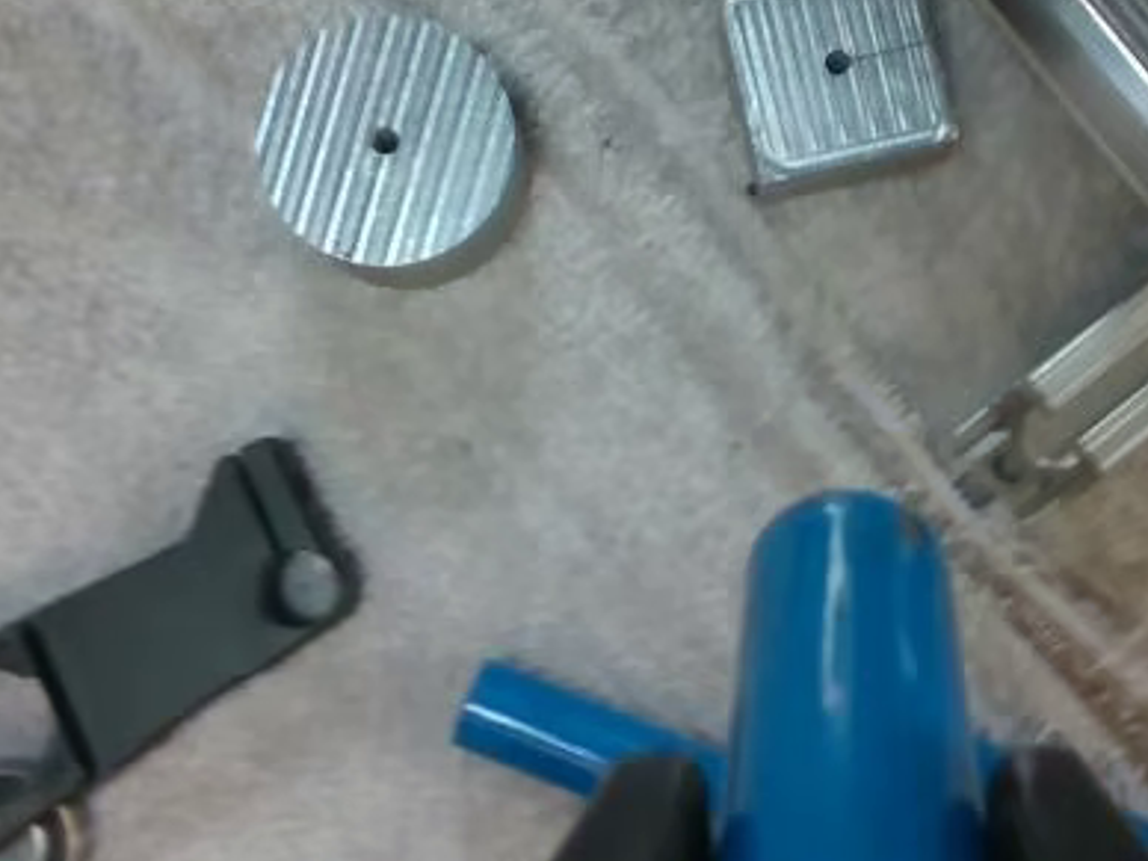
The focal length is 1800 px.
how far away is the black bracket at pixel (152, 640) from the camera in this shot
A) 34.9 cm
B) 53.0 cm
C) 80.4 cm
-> A)
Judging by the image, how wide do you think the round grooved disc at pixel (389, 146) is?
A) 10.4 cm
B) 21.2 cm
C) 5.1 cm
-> C)
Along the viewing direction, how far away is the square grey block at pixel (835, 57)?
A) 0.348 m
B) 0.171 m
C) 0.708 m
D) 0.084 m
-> A)
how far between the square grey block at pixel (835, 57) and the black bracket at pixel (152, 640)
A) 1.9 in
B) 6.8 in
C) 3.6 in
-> B)
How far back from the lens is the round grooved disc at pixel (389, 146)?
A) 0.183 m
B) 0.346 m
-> B)
